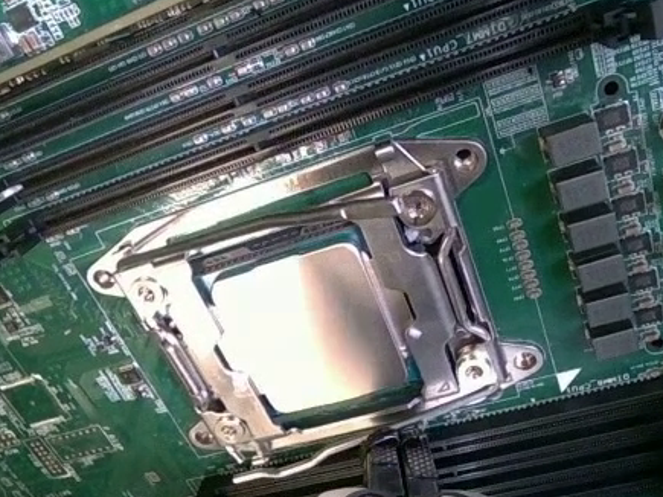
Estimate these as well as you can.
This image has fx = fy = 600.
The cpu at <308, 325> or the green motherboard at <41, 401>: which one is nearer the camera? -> The cpu.
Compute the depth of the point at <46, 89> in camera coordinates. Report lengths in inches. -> Approx. 5.2 inches.
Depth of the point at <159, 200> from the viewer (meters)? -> Approx. 0.141 meters.
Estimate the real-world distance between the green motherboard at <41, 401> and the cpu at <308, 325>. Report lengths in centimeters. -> Approx. 9.0 centimeters.
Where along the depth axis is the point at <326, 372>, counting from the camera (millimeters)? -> Approx. 150 millimeters.
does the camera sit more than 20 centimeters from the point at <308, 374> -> Nope.
